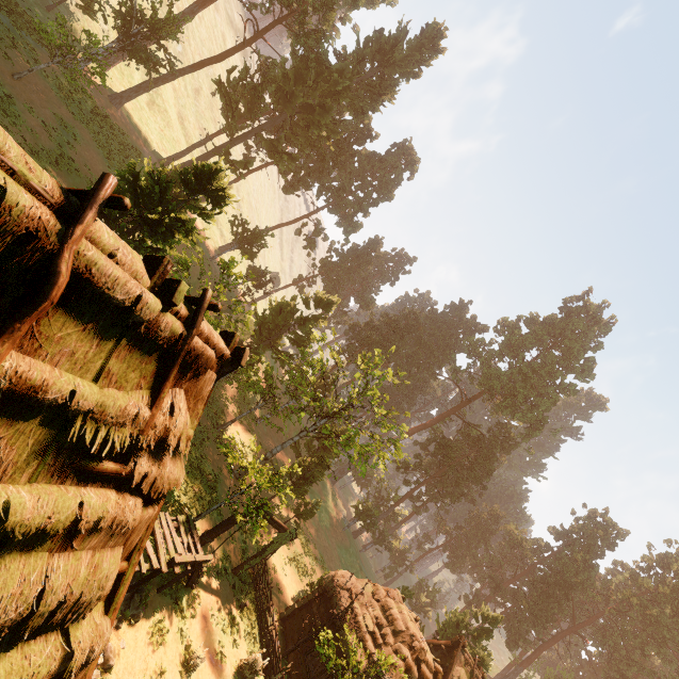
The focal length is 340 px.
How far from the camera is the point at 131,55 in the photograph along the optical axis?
25559 mm

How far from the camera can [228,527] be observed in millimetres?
15645

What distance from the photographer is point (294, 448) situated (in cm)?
3553

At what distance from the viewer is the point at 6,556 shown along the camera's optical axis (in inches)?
125

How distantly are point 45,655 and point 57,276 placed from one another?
157 inches

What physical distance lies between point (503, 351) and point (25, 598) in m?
59.9

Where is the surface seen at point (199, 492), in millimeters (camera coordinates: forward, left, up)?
(18095, 7380, -8122)

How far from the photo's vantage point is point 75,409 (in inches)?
138

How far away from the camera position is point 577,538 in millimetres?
54346

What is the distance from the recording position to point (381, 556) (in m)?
68.3

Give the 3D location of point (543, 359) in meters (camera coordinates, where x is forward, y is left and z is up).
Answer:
(51.71, -30.95, -3.06)

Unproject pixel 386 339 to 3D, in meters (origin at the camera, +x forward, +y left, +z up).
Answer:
(55.73, -7.71, 0.02)

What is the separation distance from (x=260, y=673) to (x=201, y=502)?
24.9 ft

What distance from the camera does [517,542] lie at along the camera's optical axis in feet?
180

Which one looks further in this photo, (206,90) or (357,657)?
(206,90)

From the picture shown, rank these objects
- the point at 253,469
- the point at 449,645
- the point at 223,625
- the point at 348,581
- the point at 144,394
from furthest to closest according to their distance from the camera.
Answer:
the point at 449,645, the point at 348,581, the point at 223,625, the point at 253,469, the point at 144,394

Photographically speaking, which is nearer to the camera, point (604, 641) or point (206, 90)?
point (604, 641)

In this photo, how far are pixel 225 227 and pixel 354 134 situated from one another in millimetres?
24063

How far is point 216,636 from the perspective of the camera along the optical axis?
14.0m

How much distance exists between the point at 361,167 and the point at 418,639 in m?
45.9

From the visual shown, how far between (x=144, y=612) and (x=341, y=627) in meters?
10.2

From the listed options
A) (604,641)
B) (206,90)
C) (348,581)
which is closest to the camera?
(348,581)
